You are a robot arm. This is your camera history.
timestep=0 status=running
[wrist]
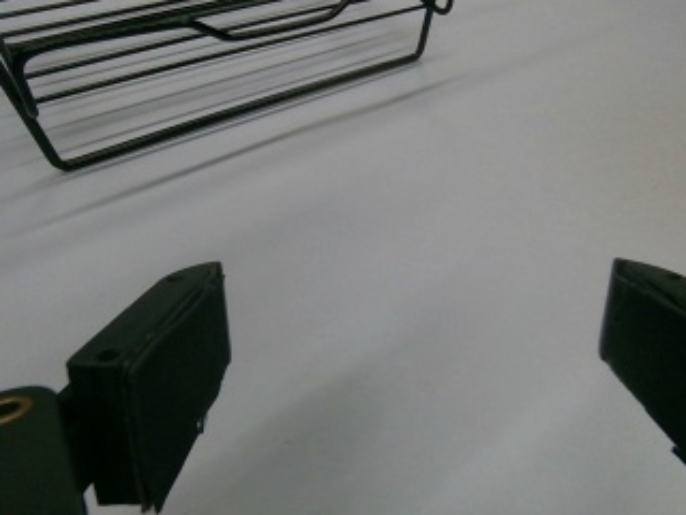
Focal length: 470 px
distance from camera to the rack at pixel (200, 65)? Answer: 25.7 centimeters
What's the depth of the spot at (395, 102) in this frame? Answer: 24.6 centimeters
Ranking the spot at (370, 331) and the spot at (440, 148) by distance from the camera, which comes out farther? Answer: The spot at (440, 148)
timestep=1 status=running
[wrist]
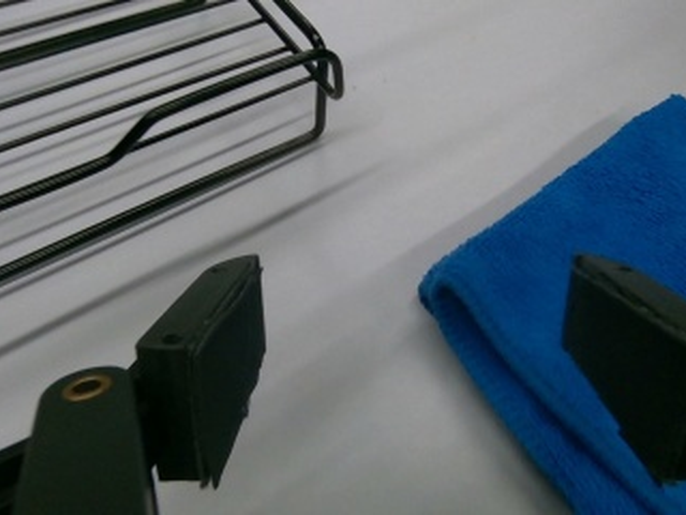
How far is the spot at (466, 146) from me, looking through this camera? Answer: 19.7 centimeters
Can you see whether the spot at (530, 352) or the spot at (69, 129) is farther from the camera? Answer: The spot at (69, 129)
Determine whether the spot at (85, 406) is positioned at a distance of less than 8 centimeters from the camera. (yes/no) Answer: Yes
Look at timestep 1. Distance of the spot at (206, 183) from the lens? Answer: 18.0 centimeters
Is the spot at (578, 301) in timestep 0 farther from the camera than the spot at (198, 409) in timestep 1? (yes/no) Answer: Yes
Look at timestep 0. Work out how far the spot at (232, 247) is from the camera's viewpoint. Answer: 18.2 centimeters
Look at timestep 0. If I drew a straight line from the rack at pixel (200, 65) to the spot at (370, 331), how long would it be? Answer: 18.4 centimeters
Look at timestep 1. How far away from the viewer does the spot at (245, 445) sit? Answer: 13.7 centimeters
